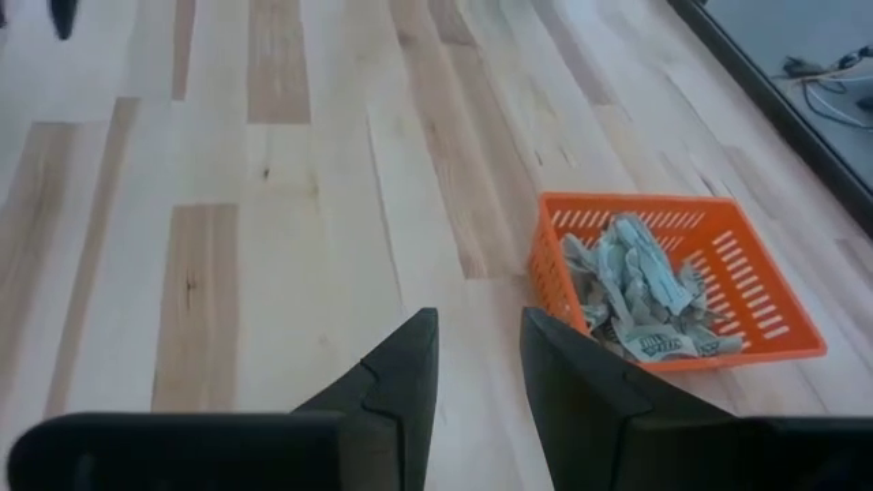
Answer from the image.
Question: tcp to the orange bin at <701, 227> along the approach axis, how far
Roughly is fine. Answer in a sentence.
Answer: The orange bin at <701, 227> lies ahead of the gripper tips, along the gripper axis, by 21 cm.

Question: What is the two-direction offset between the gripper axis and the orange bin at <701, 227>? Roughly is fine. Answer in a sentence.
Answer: The in-plane displacement from the gripper axis to the orange bin at <701, 227> amounts to 18 cm to the right and 4 cm down.

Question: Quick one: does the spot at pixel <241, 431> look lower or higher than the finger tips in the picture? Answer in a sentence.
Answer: In the picture, the spot at pixel <241, 431> appears lower than the finger tips.

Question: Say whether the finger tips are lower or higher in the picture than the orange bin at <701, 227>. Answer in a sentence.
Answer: In the picture, the finger tips appear lower than the orange bin at <701, 227>.

